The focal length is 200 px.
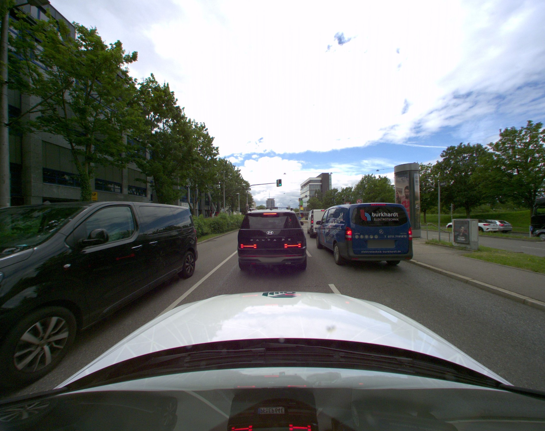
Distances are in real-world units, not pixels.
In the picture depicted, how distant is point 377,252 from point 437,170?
3750cm

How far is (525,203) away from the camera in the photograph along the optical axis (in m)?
22.6

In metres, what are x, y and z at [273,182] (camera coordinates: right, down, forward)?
(-0.44, -4.32, 28.42)

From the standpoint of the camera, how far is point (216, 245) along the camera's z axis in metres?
11.1

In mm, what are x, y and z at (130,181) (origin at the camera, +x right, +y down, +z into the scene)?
(-15449, -3448, 21623)

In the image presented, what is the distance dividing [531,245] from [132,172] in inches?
1369

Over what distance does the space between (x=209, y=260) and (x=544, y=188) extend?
113 ft

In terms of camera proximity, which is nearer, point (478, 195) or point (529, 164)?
point (529, 164)

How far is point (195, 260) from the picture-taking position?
18.8ft

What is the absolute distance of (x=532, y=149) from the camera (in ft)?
65.7

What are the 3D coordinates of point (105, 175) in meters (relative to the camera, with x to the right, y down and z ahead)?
(-15.37, -3.41, 18.29)

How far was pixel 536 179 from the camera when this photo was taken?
19.9m

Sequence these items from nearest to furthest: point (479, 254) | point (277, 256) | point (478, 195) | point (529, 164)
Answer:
1. point (277, 256)
2. point (479, 254)
3. point (529, 164)
4. point (478, 195)

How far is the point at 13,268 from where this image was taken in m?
2.11

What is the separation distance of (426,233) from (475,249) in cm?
1566

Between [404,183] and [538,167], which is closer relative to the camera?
[404,183]

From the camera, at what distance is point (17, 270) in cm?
219

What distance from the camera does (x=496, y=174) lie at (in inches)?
872

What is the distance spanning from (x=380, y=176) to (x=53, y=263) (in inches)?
2029

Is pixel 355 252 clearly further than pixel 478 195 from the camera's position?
No

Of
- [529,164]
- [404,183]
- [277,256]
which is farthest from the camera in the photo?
[529,164]

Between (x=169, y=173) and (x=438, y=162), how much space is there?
1612 inches

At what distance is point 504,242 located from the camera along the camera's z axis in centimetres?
1538
